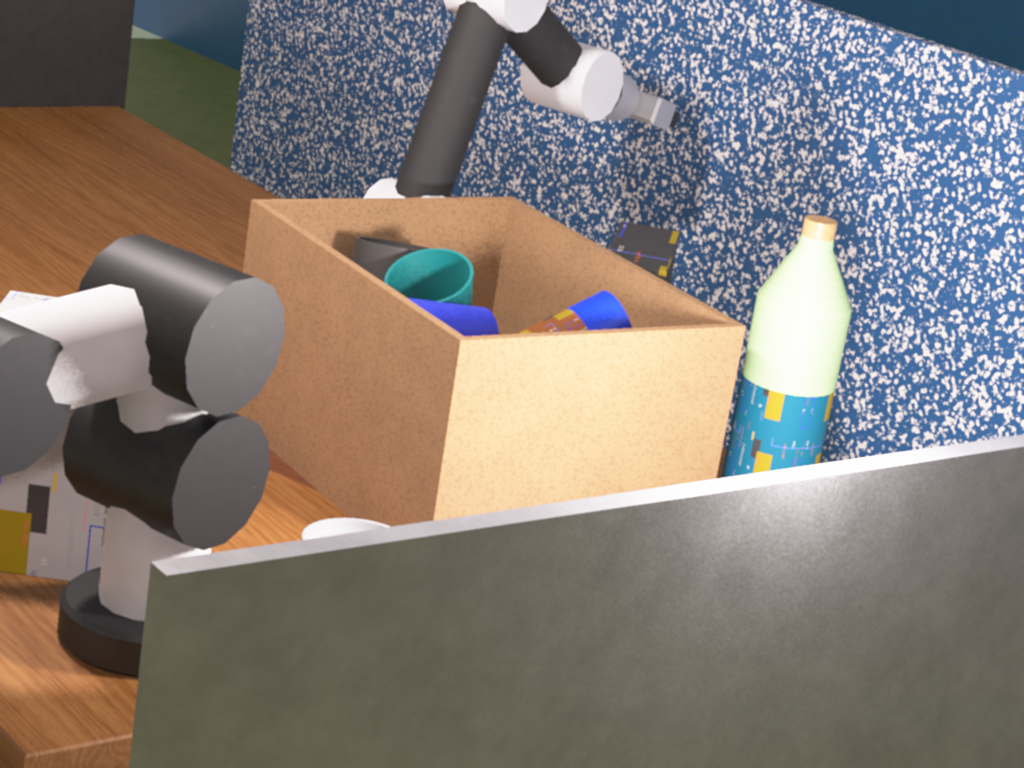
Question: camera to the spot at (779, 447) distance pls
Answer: 2.1 m.

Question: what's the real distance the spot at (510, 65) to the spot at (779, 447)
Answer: 1.0 m.

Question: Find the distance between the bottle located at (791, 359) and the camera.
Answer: 2.1 m.

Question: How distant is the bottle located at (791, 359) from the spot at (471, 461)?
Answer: 0.3 m.

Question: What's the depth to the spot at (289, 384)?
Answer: 2.1 m.

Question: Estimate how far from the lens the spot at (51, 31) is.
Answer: 3.3 m.

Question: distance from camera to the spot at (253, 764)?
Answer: 1.4 m.

